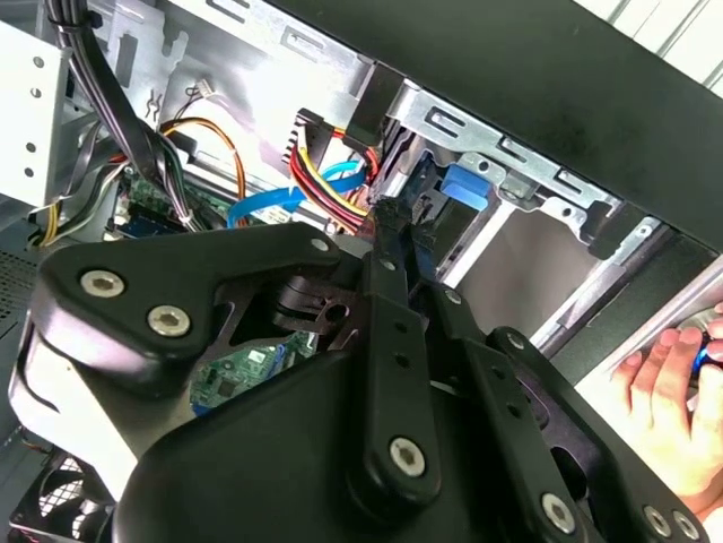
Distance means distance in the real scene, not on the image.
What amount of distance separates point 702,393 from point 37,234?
51.8 cm

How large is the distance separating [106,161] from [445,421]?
0.27m

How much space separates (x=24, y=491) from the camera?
1.062 feet

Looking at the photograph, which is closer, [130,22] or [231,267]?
[231,267]

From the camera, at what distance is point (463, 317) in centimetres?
11.8

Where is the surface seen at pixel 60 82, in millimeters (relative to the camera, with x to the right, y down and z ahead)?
(-97, -60, 143)

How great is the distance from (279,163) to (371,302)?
0.25m

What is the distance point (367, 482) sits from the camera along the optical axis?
0.06m

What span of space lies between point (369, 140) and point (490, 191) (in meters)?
0.05

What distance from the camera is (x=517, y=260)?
10.12 inches

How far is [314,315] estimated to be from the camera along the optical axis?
11.2 cm

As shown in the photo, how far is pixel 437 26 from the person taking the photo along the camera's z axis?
0.12m

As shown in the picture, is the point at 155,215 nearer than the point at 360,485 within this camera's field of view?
No

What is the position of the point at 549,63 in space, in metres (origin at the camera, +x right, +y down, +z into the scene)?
(0.052, -0.056, 0.121)

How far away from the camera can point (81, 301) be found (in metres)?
0.07

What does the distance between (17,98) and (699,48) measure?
13.68 inches

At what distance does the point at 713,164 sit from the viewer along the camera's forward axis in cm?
13.3

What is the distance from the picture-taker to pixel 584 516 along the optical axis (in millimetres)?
68

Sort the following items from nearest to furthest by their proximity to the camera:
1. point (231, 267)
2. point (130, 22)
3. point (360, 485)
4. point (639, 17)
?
point (360, 485) < point (231, 267) < point (130, 22) < point (639, 17)

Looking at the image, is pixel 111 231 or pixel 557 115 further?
pixel 111 231

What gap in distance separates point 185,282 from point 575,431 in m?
0.09

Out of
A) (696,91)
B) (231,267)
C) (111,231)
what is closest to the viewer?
(231,267)

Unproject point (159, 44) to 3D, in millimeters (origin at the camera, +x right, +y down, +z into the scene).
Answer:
(-102, -115, 227)
